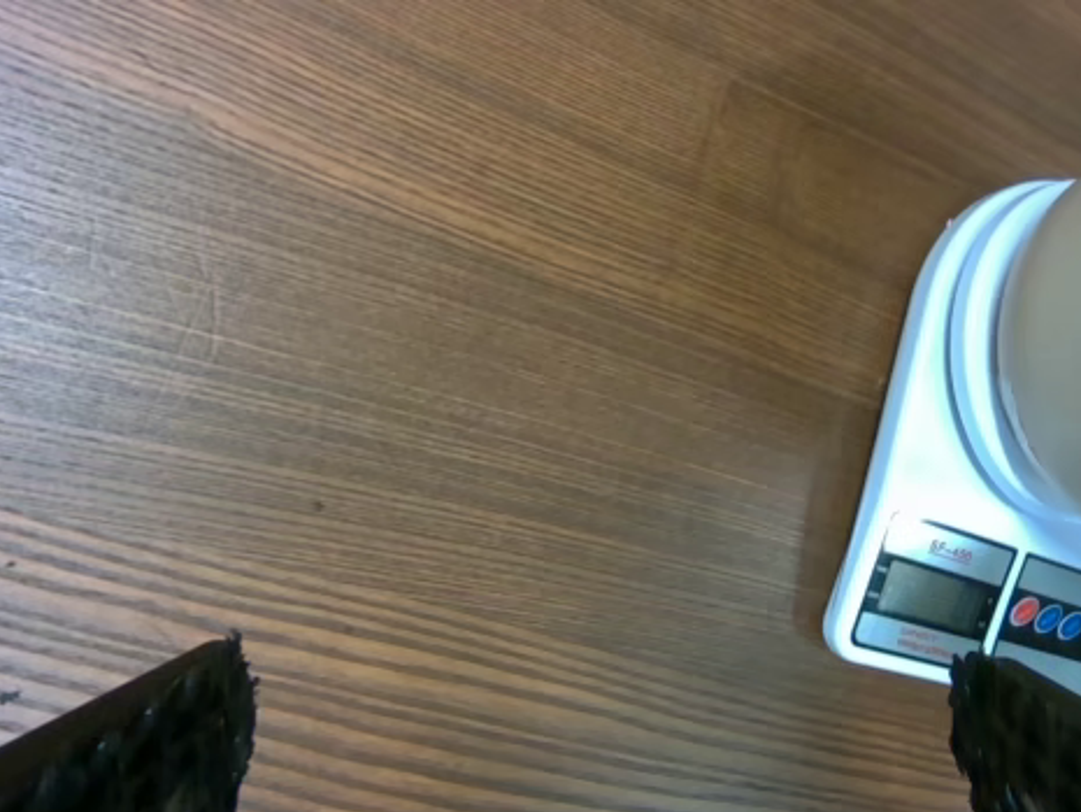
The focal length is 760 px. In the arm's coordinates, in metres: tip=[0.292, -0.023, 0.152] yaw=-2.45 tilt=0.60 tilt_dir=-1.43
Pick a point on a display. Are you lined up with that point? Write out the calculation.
Display: pixel (926, 596)
Where the gripper would land if it went straight down: (448, 540)
Gap right in the image ≈ 0.184 m
Gap up in the image ≈ -0.025 m
Image right, in the arm's axes = (cos(yaw), sin(yaw)) = (cos(-2.45), sin(-2.45)) = (-0.770, -0.638)
Image up, in the arm's axes = (-sin(yaw), cos(yaw)) = (0.638, -0.770)
Move = gap right * image right + gap up * image up = 0.184 * (-0.770, -0.638) + (-0.025) * (0.638, -0.770) = (-0.158, -0.098) m
Target = tip + move = (0.292, -0.023) + (-0.158, -0.098) = (0.134, -0.121) m
Distance to move = sqrt((-0.158)^2 + (-0.098)^2) = 0.186 m
Lined up (within 0.02 m)? 0.186 >= 0.02, so no
